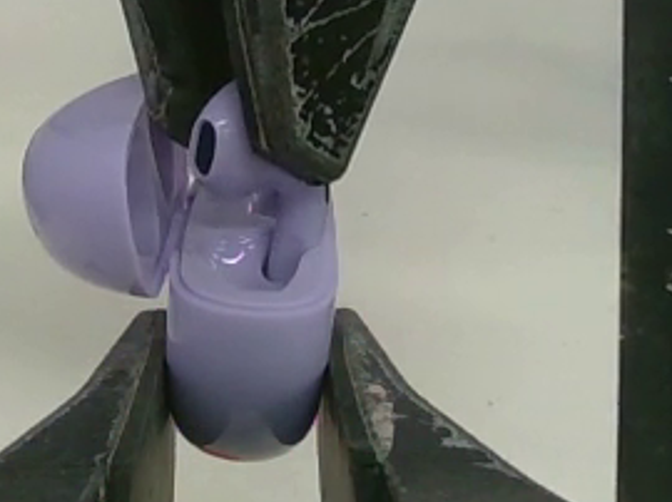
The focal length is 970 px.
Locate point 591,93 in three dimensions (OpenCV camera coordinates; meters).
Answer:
(0.125, -0.078, 0.486)

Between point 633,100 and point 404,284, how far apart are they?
0.585ft

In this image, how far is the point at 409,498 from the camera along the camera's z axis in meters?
0.081

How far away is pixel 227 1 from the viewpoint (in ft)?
0.339

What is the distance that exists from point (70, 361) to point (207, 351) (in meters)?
0.264

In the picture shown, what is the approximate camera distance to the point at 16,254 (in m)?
0.395

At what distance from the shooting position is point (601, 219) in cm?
42.2

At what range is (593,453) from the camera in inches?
13.41

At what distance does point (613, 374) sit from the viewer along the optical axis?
1.197ft

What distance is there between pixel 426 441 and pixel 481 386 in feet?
0.878

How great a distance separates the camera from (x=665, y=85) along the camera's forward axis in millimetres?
503

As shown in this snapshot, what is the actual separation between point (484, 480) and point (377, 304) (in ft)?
0.975

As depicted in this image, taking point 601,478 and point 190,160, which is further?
point 601,478

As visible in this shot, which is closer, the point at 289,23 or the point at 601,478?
the point at 289,23

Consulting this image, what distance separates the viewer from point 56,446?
0.092 meters

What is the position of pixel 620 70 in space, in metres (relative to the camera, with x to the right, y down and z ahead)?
(0.144, -0.092, 0.501)

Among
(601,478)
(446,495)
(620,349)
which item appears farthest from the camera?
(620,349)

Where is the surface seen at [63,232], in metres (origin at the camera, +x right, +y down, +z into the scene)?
(-0.031, -0.002, 0.109)

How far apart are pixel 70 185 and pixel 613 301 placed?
315 mm

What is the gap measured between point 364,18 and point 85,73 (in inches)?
15.83

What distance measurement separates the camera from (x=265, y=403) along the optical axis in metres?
0.113

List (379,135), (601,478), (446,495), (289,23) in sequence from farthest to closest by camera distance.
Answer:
1. (379,135)
2. (601,478)
3. (289,23)
4. (446,495)

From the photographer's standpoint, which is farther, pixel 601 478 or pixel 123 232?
pixel 601 478
